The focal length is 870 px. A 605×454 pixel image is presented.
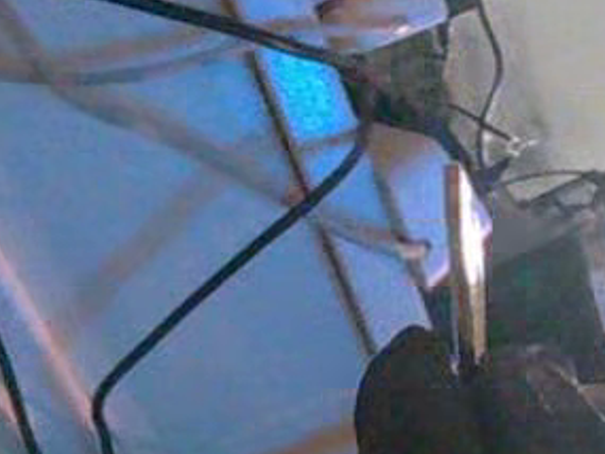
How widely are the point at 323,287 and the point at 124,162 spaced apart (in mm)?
123

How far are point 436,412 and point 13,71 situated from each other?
399mm

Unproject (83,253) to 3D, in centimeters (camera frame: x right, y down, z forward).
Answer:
(-11.3, 1.5, 46.6)

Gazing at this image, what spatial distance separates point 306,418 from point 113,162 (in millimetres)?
183

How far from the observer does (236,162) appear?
1.483 ft

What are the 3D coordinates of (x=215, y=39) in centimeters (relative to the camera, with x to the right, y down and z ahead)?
(-4.0, -8.8, 42.9)

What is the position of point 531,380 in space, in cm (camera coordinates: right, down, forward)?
(2.2, 1.5, 8.0)

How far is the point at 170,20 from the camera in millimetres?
419

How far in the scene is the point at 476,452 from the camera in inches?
2.80

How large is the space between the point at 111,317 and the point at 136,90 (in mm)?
123

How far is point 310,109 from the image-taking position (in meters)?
0.44

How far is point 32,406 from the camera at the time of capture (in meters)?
0.45

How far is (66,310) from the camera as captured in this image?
1.548 feet

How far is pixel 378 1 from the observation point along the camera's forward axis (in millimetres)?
434

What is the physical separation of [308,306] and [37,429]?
15.5 centimetres

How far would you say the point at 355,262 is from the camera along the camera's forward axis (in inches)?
18.64

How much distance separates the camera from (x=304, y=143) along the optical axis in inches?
17.52
